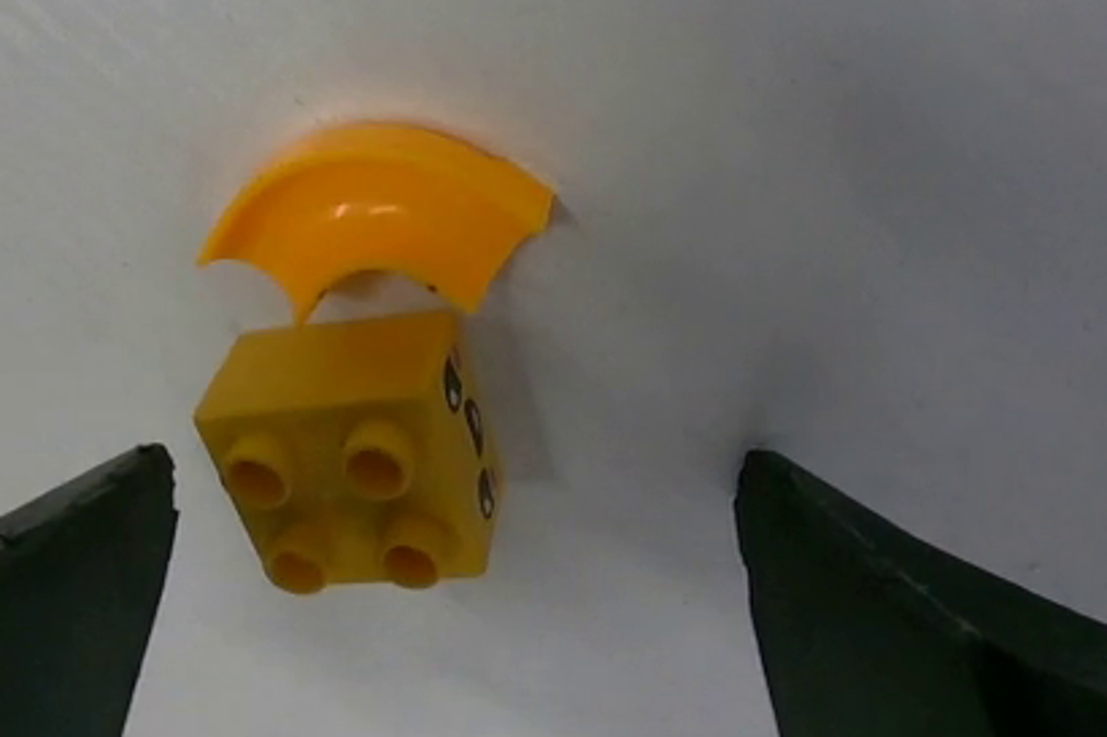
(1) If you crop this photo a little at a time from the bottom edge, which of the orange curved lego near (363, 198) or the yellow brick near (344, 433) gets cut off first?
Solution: the yellow brick
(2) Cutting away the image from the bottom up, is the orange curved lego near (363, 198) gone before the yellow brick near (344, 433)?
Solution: no
